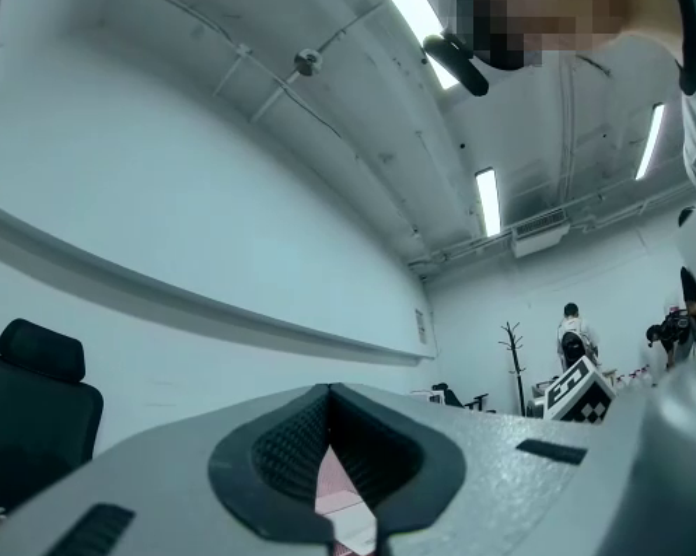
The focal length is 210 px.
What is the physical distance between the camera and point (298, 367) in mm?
1367

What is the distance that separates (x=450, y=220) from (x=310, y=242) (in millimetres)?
2623

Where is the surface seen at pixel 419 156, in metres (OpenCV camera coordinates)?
(0.875, -1.451, 2.301)

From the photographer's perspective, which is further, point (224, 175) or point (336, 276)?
point (336, 276)

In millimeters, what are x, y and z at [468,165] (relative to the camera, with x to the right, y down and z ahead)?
(1633, -1488, 2486)

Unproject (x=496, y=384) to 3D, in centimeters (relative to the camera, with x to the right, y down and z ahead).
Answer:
(268.7, 186.9, 318.2)

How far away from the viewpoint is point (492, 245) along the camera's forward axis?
380.2cm

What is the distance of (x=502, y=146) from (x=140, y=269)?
367.8 centimetres

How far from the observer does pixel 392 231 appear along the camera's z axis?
3.184m

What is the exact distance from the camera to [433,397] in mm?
2111

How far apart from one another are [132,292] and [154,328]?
202 millimetres

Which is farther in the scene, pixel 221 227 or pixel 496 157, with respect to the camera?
pixel 496 157

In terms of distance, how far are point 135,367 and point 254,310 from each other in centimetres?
65.1

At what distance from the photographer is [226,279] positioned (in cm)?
99.5

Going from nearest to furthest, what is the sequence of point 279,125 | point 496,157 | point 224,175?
point 224,175
point 279,125
point 496,157

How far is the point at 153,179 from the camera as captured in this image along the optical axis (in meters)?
0.762

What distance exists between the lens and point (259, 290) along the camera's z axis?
1.155 metres

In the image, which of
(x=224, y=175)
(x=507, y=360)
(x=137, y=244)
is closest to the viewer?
(x=137, y=244)

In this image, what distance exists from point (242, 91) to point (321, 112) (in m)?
0.714

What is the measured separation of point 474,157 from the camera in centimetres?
237.5

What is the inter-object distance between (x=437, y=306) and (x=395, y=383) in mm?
2303

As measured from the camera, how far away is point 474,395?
3.315 metres

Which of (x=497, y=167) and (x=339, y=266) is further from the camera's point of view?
(x=497, y=167)
